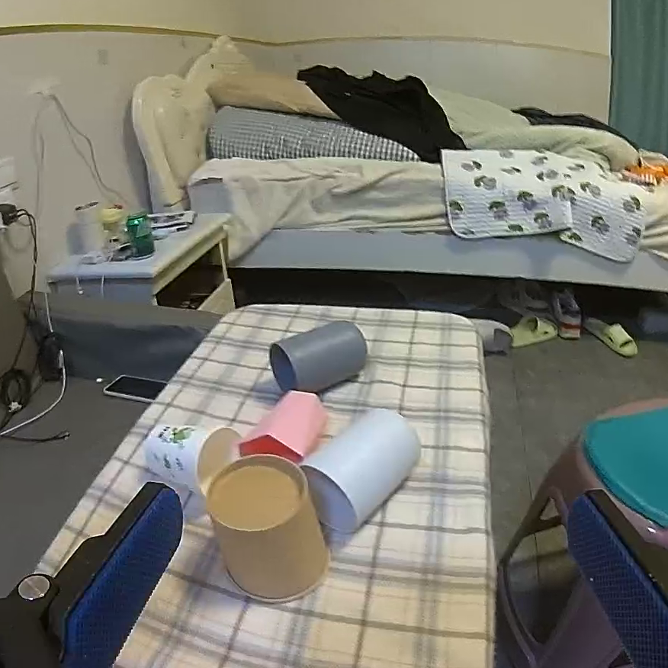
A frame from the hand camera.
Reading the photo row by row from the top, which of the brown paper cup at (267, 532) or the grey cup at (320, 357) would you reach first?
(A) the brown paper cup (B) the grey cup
B
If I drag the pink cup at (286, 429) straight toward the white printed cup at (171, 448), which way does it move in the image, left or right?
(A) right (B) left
B
